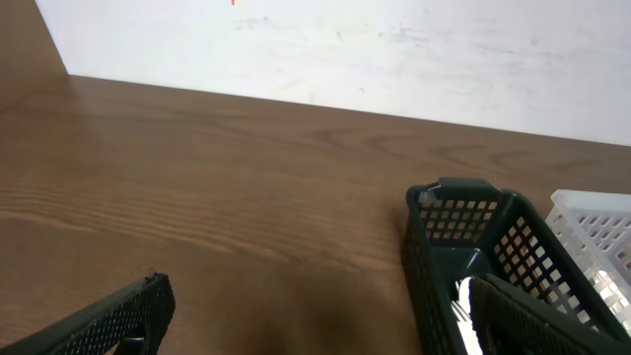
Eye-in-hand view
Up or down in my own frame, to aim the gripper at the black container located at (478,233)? down
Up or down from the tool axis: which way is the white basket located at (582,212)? down
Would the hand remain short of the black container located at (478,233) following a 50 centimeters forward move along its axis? no
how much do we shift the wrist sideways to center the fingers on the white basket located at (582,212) right by 28.4 centimeters
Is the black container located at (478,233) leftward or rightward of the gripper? right
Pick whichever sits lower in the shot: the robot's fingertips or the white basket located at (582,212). the robot's fingertips
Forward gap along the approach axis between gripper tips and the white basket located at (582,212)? ~21.9 centimeters
